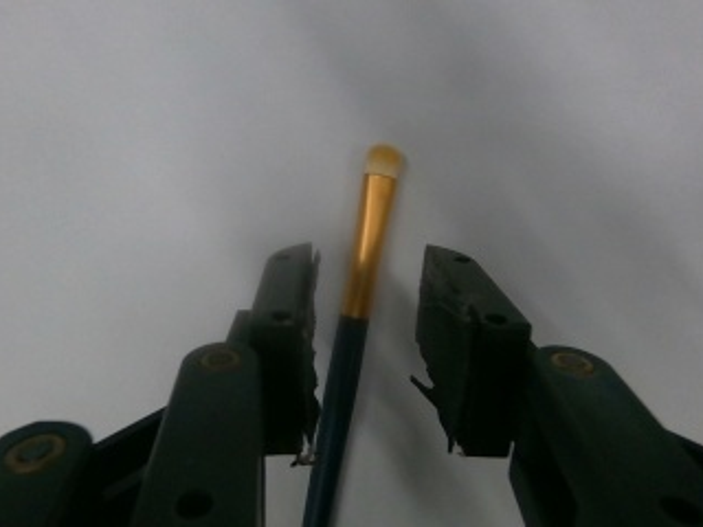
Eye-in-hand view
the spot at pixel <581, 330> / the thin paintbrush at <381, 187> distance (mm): 67
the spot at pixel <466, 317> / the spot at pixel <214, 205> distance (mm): 74
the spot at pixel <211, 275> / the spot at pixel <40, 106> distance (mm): 62
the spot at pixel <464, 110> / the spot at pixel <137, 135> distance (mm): 85
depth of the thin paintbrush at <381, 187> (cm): 12.1
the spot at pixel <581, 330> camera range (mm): 132
